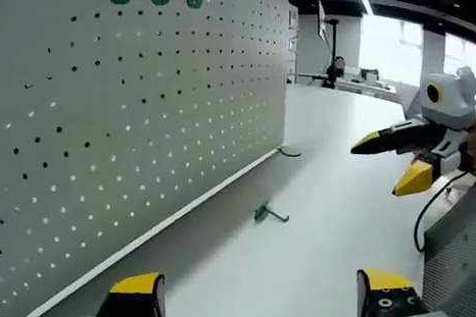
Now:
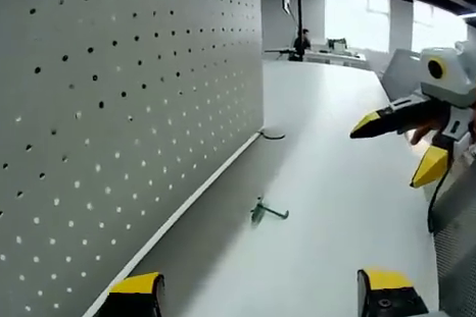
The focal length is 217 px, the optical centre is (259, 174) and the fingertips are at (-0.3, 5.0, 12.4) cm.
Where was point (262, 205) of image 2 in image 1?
[266, 208]
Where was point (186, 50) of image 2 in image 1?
[217, 67]
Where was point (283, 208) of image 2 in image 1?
[285, 213]
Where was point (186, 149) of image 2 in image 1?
[197, 156]
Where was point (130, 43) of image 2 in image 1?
[170, 56]
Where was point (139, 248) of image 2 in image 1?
[139, 234]
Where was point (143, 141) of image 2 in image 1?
[156, 143]
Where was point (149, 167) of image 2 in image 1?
[159, 166]
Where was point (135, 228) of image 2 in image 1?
[138, 216]
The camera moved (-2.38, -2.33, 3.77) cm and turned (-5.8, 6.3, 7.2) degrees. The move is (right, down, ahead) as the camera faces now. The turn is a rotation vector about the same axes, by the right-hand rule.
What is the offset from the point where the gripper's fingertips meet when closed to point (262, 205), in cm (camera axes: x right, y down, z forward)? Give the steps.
Match in image 1: (266, 208)
Lens distortion: small
Corrected for the turn = (266, 208) rotated by (5.8, -6.3, -7.2) degrees = (245, 186)
Parallax in y = 186 − 205 = -19 px
Pixels from centre = 186 − 174 = 12 px
Depth = (focal length × move down − pixels from centre × move ahead) ÷ parallax = (217 × (-2.33) − 12 × 3.77) ÷ (-19) = (-505.61 − 45.24) ÷ (-19) = -550.85 ÷ (-19) = 29.0 cm
Right of the camera = (x − centre x) × depth ÷ focal length = (262 − 259) × 29.0 ÷ 217 = 0.4 cm
Down from the camera = (y − centre y) × depth ÷ focal length = (205 − 174) × 29.0 ÷ 217 = 4.1 cm
From the fingertips = (right, down, depth) − fingertips = (0.4, 4.1, 29.0) − (-0.3, 5.0, 12.4) = (0.7, -0.9, 16.6) cm
Is that point where the fingertips would close? no
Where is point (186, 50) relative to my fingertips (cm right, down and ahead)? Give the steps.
Match in image 1: (217, 67)
Lens distortion: too large to triangulate
Depth by eye ≈ 22.0 cm
Right of the camera ≈ -8.8 cm
Down from the camera ≈ -15.0 cm
From the fingertips = (right, down, depth) − fingertips = (-8.8, -15.0, 22.0) − (-0.3, 5.0, 12.4) = (-8.5, -20.0, 9.6) cm
Is that point where the fingertips would close? no
